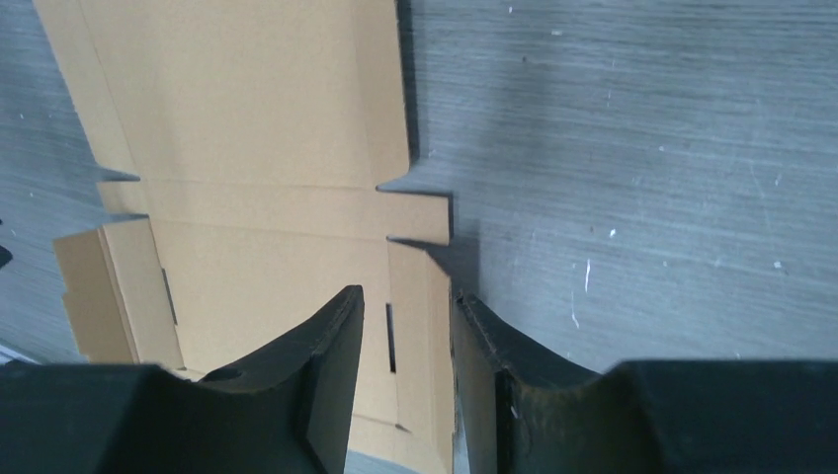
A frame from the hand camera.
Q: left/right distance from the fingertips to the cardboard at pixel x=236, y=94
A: left: 9.9 centimeters
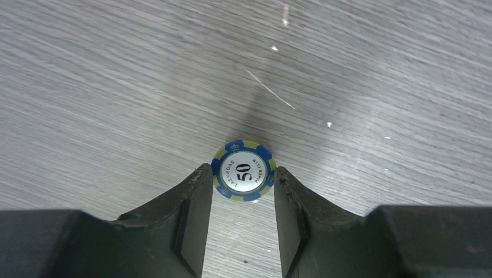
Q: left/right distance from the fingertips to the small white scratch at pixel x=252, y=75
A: right: 0.6 centimeters
